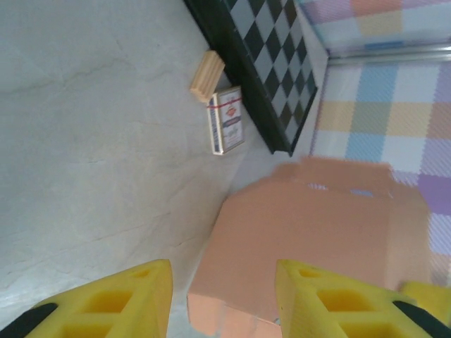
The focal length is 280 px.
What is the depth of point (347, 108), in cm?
78.1
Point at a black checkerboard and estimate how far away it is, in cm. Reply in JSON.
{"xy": [272, 63], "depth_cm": 42.4}
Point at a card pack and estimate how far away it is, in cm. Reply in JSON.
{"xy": [226, 120], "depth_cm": 39.3}
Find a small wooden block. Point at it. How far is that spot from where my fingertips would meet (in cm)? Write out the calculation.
Where the fingertips would meet: at (223, 274), depth ~ 9.3 cm
Small wooden block: at (207, 76), depth ~ 35.2 cm
Ahead = object depth - fingertip depth = 35.2 - 9.3 = 25.9 cm
Right of the fingertips ~ -1.9 cm
Down from the fingertips ~ -15.4 cm
Total distance = sqrt(ahead**2 + right**2 + down**2) = sqrt(25.9**2 + (-1.9)**2 + (-15.4)**2) = 30.2 cm
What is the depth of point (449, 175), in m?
0.632
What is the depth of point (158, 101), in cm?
31.4
